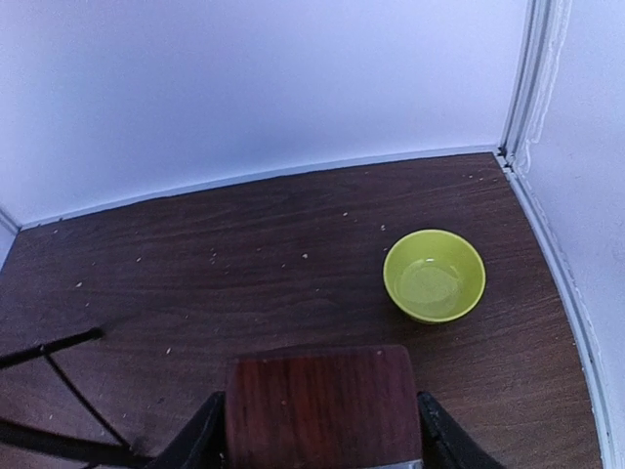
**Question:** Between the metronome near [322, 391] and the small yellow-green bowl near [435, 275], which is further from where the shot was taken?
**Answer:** The small yellow-green bowl, by depth.

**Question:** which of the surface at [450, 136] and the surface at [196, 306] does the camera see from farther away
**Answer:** The surface at [450, 136] sits farther back.

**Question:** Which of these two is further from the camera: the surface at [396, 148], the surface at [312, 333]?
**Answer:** The surface at [396, 148] is the farther one.

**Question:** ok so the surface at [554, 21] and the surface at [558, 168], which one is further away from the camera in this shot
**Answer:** The more distant is the surface at [558, 168].

